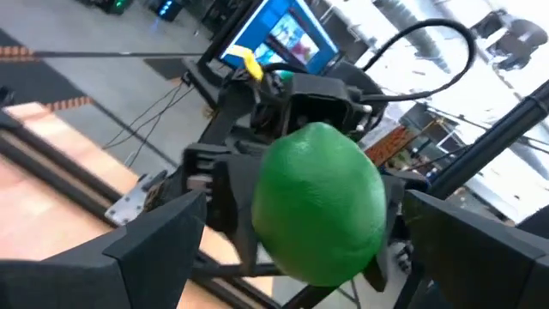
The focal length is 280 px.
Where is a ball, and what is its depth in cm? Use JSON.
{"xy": [322, 215], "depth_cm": 11.8}
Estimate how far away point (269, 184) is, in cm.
13.0
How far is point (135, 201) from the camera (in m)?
0.62
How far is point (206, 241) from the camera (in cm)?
69.9
